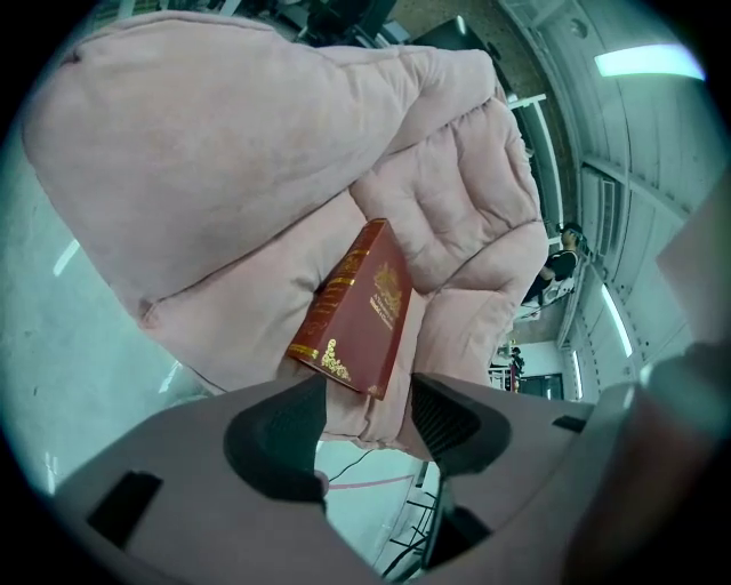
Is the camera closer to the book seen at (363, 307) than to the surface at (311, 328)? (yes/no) No.
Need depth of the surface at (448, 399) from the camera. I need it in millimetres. 60 mm or so.
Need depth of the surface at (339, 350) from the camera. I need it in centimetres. It's about 18.3 cm away.
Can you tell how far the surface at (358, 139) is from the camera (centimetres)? That's 14.2 cm.
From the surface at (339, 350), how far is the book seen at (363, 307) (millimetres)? Just about 66 mm.
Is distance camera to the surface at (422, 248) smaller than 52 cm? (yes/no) Yes.
